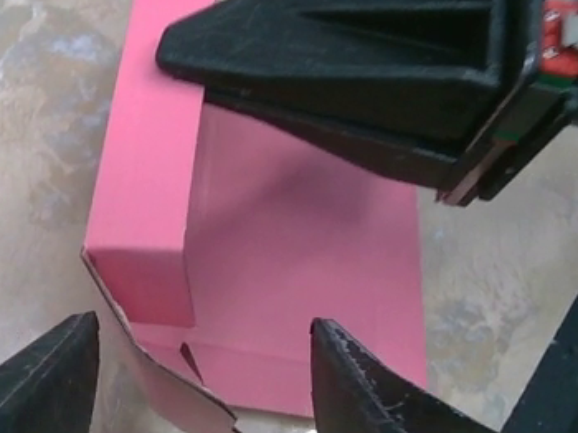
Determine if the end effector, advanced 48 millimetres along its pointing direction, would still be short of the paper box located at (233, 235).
Yes.

